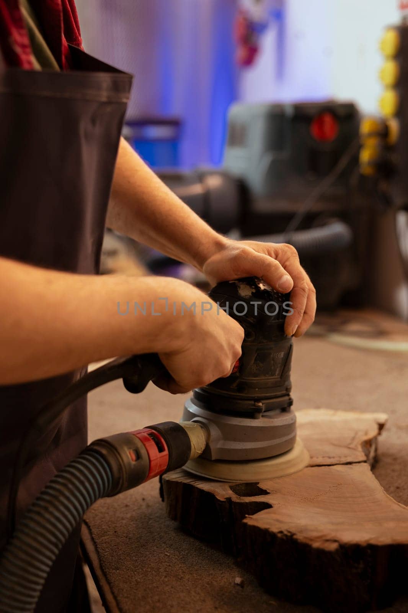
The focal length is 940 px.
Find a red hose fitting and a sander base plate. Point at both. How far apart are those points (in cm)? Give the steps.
Red hose fitting: pixel (154, 451), depth ≈ 102.6 cm
Sander base plate: pixel (252, 466), depth ≈ 110.5 cm
Difference across the image ≈ 11.5 cm
Depth difference = 110.5 − 102.6 = 7.9 cm
Total distance = √(difference across the image² + depth difference²) = √(11.5² + 7.9²) = 14.0 cm
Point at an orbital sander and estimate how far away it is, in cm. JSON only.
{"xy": [250, 393], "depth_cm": 110.0}
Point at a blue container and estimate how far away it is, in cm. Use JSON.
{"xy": [155, 140], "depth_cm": 284.6}
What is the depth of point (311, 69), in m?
2.459
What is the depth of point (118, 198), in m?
1.156
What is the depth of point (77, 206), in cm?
96.3
